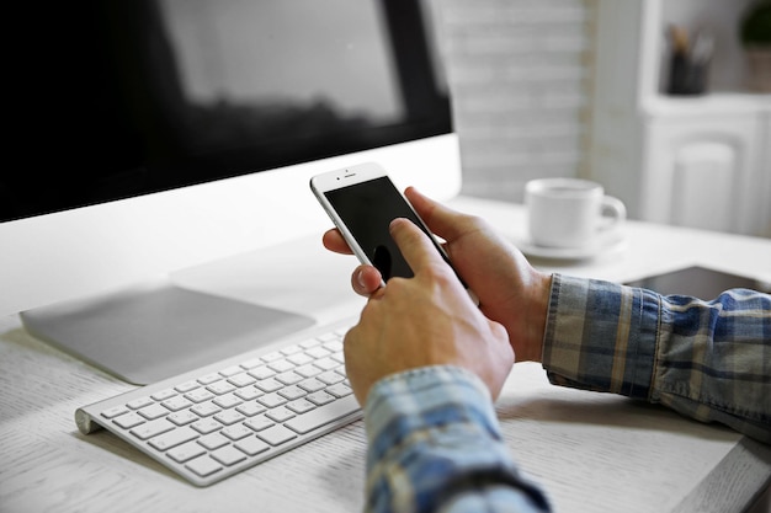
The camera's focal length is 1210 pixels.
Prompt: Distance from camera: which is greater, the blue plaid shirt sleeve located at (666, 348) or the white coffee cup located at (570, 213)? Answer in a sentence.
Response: In terms of distance to the camera, between the blue plaid shirt sleeve located at (666, 348) and the white coffee cup located at (570, 213) the larger belongs to the white coffee cup.

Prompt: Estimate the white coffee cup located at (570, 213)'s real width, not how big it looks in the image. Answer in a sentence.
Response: For the white coffee cup located at (570, 213), the width is 7.1 cm.

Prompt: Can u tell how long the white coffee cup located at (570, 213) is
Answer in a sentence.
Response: Taking its longest dimension, the white coffee cup located at (570, 213) measures about 10.0 cm.

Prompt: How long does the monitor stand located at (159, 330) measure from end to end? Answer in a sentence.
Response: Measured along its longest side, the monitor stand located at (159, 330) is about 23.7 cm.

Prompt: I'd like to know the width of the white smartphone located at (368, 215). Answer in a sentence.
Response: Edge to edge, the white smartphone located at (368, 215) spans 5.5 cm.

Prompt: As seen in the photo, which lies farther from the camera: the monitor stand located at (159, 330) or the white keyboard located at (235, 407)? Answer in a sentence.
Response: In terms of distance to the camera, between the monitor stand located at (159, 330) and the white keyboard located at (235, 407) the larger belongs to the monitor stand.

